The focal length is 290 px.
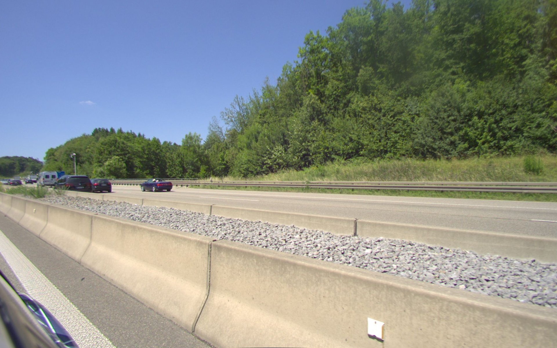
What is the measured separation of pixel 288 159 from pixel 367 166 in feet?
40.3

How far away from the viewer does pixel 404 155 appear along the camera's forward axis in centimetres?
2734

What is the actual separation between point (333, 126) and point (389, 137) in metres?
9.47

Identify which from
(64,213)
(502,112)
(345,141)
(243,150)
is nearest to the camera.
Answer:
(64,213)

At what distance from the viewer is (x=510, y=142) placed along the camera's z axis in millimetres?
21322

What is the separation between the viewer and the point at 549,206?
12011 mm

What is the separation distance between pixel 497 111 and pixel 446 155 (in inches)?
206

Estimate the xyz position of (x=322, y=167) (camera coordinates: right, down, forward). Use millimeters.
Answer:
(4698, -539, 28189)

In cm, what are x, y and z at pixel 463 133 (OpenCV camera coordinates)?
(1516, -310, 2318)

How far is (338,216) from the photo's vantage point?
990cm

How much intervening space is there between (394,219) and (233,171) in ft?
138

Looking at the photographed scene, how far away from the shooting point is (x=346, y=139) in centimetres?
3143

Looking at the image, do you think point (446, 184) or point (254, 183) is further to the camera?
point (254, 183)

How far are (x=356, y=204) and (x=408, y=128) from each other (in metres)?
15.7

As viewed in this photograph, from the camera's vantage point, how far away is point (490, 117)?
22420mm

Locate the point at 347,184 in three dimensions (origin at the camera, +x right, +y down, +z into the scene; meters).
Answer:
(5.55, 0.86, 21.99)

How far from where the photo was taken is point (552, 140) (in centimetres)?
1976

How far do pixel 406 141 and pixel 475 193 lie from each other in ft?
35.0

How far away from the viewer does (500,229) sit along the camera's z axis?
23.8ft

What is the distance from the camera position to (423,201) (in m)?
14.8

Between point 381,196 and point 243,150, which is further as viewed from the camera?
point 243,150

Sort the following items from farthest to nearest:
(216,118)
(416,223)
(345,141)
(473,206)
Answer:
1. (216,118)
2. (345,141)
3. (473,206)
4. (416,223)

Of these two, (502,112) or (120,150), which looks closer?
(502,112)
